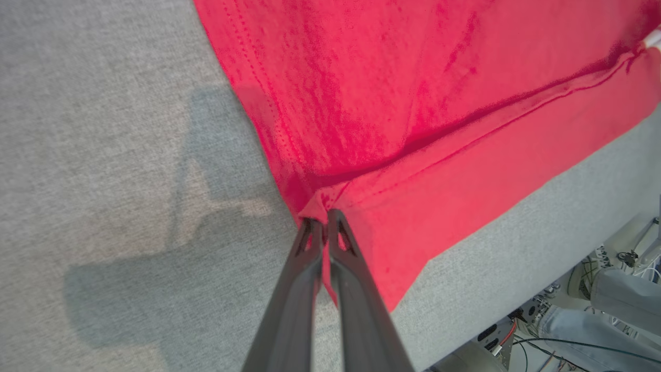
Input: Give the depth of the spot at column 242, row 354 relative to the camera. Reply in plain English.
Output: The camera is separated from the spot at column 242, row 354 by 147 millimetres.
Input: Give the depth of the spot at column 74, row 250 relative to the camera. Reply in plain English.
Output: The camera is separated from the spot at column 74, row 250 by 110 millimetres.
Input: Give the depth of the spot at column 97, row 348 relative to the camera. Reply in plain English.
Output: The camera is separated from the spot at column 97, row 348 by 120 millimetres.
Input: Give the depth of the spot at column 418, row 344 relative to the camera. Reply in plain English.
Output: The camera is separated from the spot at column 418, row 344 by 200 millimetres.
